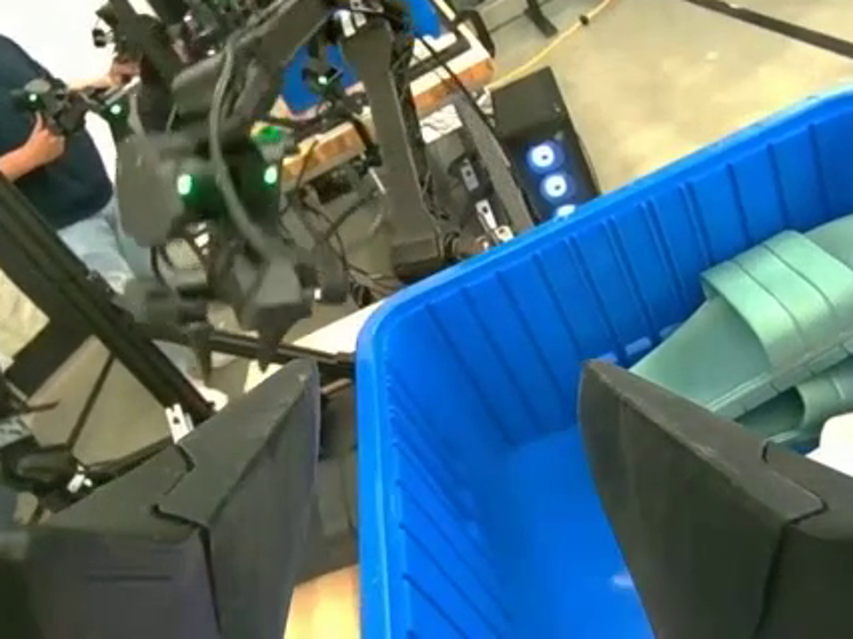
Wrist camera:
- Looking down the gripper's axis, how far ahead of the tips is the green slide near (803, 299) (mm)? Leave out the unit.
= 312
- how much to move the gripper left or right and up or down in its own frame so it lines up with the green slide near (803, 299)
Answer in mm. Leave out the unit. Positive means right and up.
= +261, -115
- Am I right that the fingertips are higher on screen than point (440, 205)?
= no
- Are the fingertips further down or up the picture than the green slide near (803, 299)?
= down
